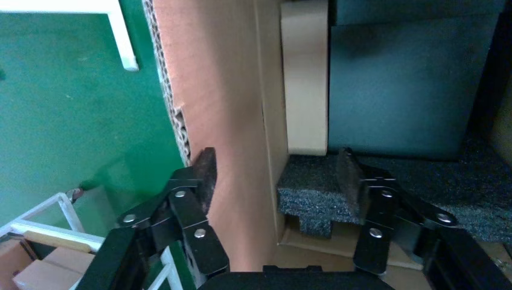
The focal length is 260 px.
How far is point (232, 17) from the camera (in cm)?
18.8
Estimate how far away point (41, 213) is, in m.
1.37
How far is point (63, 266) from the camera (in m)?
1.01
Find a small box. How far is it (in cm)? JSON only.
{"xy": [66, 258], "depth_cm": 103.9}
